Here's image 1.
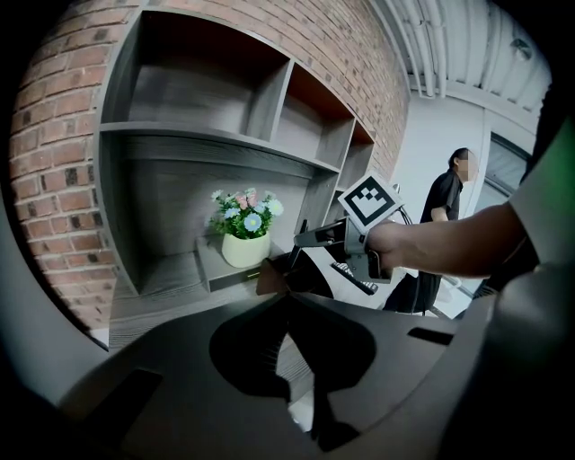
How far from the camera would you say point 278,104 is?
Around 219 mm
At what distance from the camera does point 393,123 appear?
Around 903 mm
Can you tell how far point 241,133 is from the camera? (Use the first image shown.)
Around 319 mm
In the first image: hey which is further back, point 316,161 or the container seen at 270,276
Point 316,161
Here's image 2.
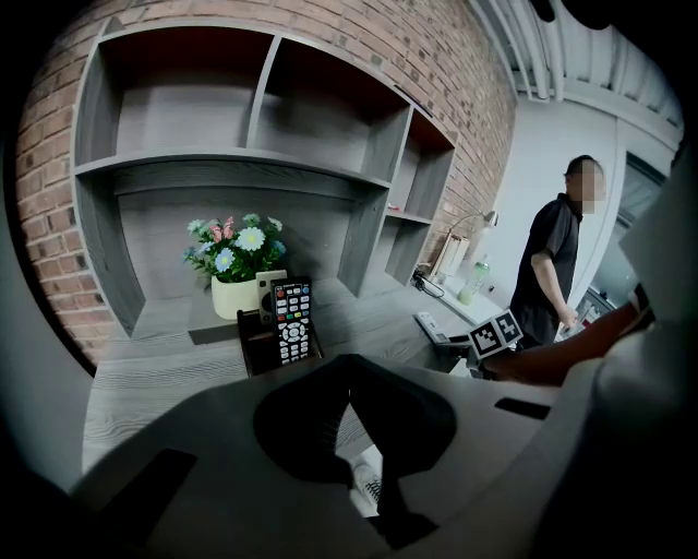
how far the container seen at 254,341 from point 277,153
Around 281 mm
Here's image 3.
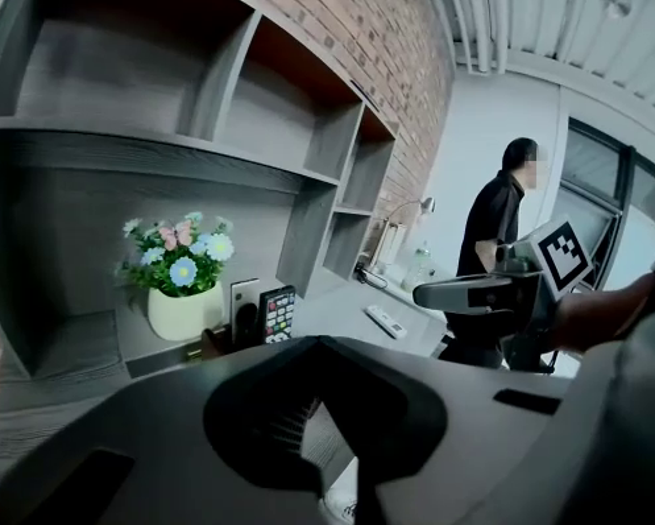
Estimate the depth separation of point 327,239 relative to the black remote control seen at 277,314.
Around 559 mm
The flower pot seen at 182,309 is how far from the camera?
Around 246 mm
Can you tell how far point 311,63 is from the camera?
Around 266 mm
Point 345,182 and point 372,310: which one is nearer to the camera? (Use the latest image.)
Point 372,310
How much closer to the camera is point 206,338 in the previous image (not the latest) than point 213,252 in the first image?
92 mm
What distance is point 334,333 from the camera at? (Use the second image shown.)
Around 380 mm
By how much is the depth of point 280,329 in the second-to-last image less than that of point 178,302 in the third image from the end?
42 mm
